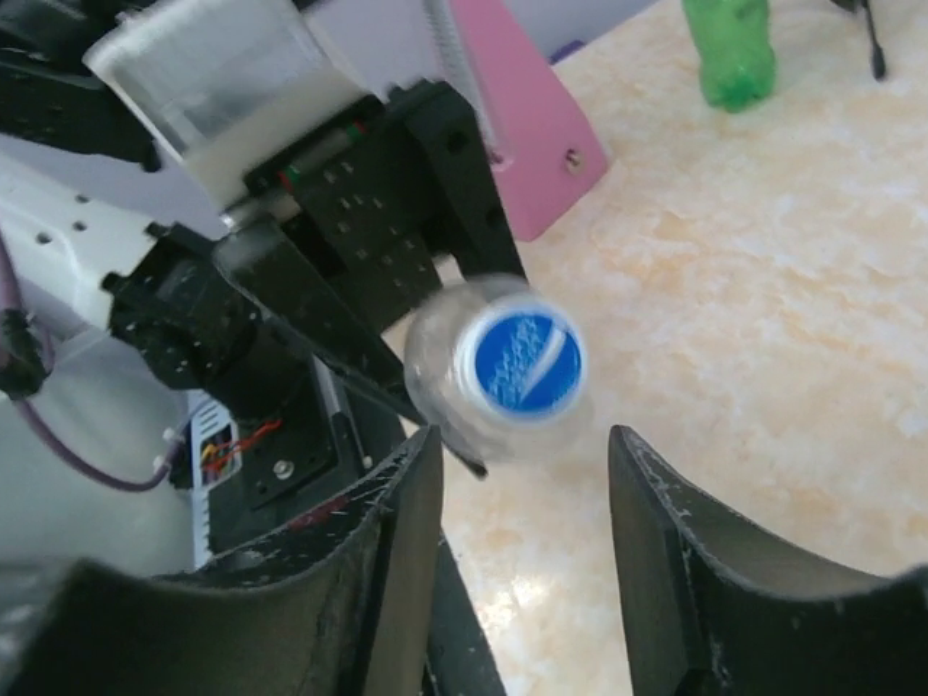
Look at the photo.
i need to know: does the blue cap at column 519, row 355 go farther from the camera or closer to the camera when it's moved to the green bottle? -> Farther.
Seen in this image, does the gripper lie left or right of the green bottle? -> Left.
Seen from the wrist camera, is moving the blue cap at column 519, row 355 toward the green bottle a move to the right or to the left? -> Right.
